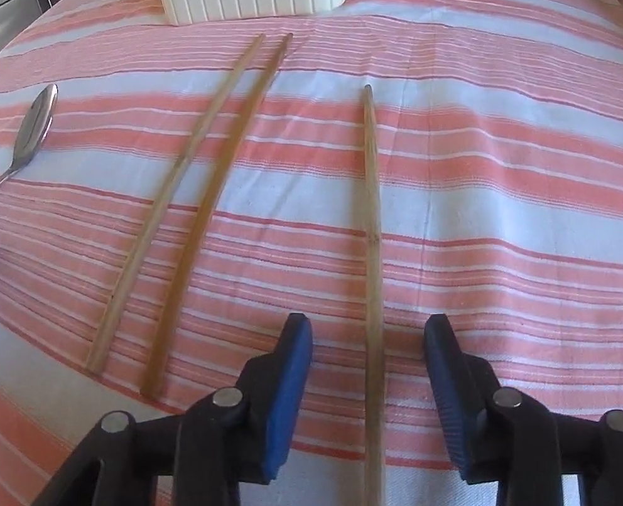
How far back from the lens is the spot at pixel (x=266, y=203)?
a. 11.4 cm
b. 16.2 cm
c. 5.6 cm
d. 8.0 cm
b
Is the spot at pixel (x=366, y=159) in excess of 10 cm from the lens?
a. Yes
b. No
a
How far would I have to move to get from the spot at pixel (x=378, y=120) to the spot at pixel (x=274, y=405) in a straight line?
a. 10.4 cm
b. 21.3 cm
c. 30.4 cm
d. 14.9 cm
d
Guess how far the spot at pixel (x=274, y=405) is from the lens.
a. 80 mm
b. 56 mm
a
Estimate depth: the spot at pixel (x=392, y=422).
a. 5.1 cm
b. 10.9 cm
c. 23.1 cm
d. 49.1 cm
b
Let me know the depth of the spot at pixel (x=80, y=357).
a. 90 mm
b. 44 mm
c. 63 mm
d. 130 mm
d
